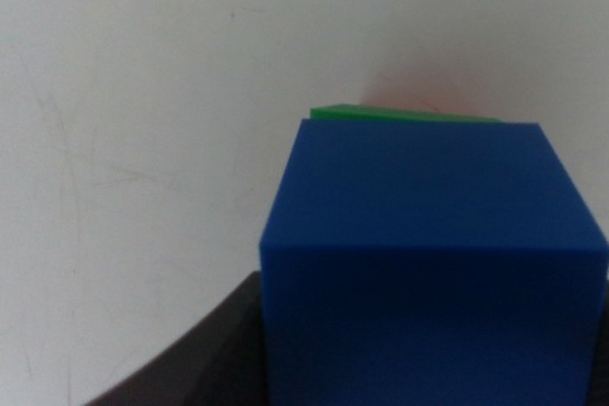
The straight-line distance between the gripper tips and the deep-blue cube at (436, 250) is 1 in.
